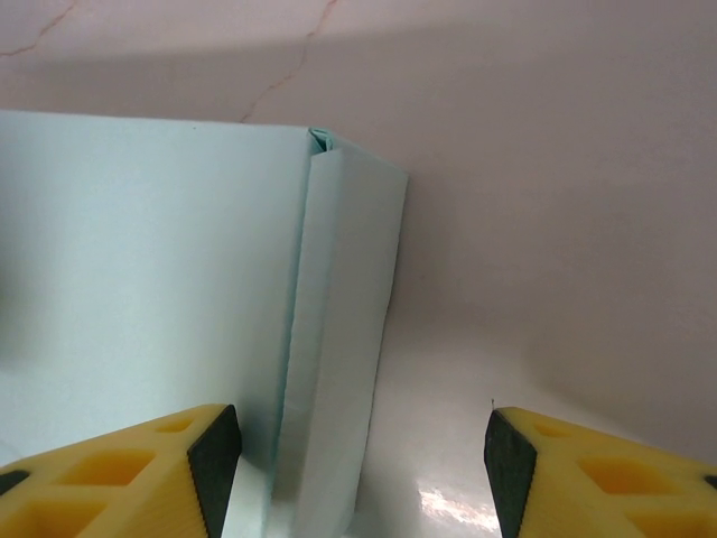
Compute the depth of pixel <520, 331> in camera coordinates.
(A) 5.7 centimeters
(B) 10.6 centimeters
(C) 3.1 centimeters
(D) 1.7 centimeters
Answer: (B) 10.6 centimeters
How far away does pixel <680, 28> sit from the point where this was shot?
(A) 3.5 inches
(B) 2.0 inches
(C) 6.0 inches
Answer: (A) 3.5 inches
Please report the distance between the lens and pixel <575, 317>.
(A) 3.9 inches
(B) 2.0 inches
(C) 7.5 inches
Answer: (A) 3.9 inches
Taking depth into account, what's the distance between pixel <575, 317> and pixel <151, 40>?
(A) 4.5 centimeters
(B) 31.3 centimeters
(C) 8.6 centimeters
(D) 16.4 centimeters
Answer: (D) 16.4 centimeters
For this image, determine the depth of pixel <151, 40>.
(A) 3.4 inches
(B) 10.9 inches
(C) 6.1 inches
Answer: (C) 6.1 inches
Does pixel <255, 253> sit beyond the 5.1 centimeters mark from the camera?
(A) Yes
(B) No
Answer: (A) Yes
